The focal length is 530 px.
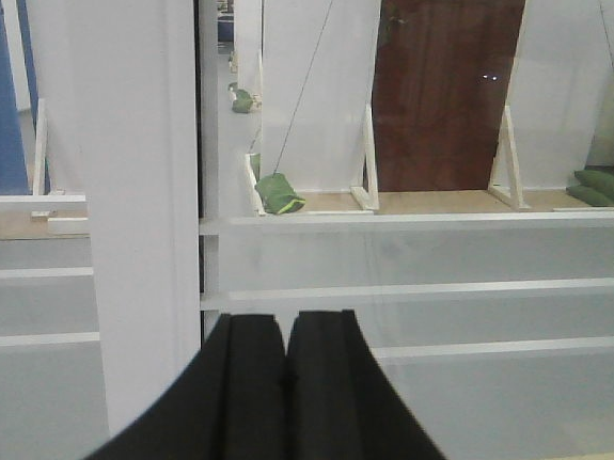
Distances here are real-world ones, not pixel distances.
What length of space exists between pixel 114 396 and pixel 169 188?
0.16 m

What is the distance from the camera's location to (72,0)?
310mm

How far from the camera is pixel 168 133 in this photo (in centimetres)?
35.4

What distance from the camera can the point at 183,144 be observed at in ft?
1.18

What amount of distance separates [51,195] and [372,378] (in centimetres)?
36.5

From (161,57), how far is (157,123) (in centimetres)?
4.4

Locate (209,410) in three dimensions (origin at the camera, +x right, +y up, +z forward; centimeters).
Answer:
(-1.5, -2.8, 8.3)

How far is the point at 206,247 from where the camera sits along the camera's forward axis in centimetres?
36.5

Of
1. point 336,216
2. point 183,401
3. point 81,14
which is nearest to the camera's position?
point 183,401

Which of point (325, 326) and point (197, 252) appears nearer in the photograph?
point (325, 326)

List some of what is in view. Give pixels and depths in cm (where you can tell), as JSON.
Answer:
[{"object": "white frame post", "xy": [131, 195], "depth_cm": 37.6}, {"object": "barred glass", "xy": [436, 303]}, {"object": "brown door", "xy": [441, 83]}]

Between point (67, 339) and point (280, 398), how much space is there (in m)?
0.41

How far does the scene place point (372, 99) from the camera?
39.7 centimetres

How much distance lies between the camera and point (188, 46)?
32.9 centimetres

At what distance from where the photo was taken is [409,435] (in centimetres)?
8.0

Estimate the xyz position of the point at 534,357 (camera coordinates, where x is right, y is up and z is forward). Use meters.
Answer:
(0.201, -0.113, 0.486)

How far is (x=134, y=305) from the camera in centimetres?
38.3
